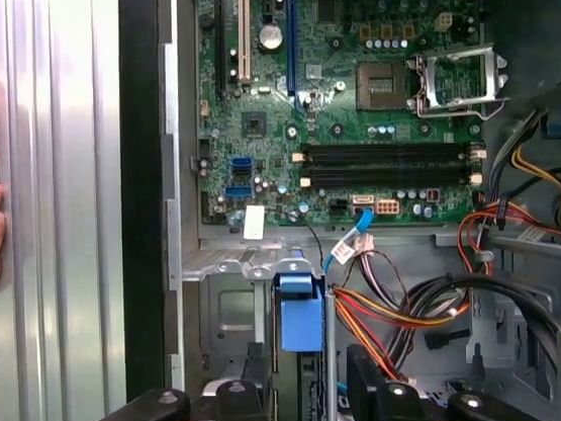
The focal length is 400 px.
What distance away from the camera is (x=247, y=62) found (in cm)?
33.1

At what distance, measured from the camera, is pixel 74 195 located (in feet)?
1.20

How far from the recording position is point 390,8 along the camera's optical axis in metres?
0.34

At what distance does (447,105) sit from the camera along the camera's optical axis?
32.9 cm

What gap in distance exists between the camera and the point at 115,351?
0.37 metres

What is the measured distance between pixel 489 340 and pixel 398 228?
0.11 metres

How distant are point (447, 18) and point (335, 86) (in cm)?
10.9

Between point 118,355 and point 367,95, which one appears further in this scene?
point 118,355

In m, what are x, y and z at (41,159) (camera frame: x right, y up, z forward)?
(-0.220, 0.047, 0.365)

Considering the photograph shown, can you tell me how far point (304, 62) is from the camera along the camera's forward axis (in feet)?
1.12

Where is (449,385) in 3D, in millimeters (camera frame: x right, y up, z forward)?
(151, -156, 356)

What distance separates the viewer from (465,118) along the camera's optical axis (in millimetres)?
343

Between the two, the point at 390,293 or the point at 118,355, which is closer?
the point at 390,293

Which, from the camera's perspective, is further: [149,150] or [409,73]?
[409,73]

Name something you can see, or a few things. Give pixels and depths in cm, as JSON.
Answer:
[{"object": "bench", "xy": [58, 293], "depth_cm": 36.7}, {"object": "disk", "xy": [299, 324], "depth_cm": 20.6}]

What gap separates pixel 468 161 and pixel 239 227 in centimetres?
20.3

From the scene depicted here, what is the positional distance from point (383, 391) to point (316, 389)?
4.50 inches

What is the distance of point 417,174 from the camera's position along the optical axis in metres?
0.34
